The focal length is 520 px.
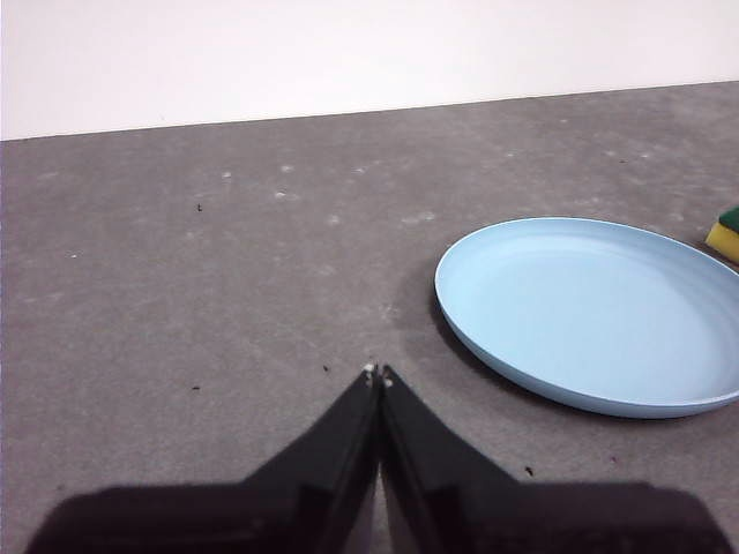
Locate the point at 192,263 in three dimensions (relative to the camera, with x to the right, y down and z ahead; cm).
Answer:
(-14.6, -1.1, 41.3)

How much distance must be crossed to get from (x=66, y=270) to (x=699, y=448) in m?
0.433

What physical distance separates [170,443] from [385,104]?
0.636 meters

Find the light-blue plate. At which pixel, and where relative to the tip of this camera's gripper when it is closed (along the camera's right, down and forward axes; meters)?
(595, 313), offset (0.145, -0.003, 0.220)

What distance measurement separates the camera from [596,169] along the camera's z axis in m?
0.589

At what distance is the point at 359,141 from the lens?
0.667 metres

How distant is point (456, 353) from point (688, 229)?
0.937 ft

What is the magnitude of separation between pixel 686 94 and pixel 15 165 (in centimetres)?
97.0

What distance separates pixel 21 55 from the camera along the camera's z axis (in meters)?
0.626

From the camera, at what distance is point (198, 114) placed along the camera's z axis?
0.721 metres

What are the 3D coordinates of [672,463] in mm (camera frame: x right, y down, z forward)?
(144, 91, 257)

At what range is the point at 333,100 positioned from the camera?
76.2cm

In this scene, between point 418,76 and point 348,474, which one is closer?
point 348,474

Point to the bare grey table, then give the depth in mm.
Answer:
[209,290], 382 mm

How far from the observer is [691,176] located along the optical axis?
573 millimetres

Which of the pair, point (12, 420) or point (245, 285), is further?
point (245, 285)

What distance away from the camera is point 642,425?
27.7 cm

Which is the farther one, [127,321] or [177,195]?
[177,195]

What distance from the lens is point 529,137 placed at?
0.677m
